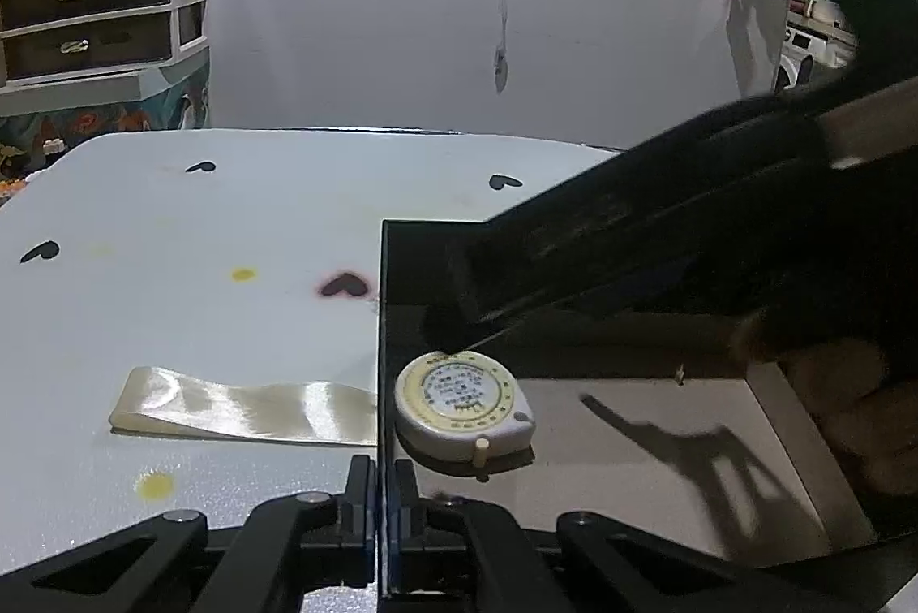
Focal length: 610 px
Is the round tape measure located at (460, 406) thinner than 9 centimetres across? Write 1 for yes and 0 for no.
1
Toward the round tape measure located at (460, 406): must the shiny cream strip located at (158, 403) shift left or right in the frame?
right
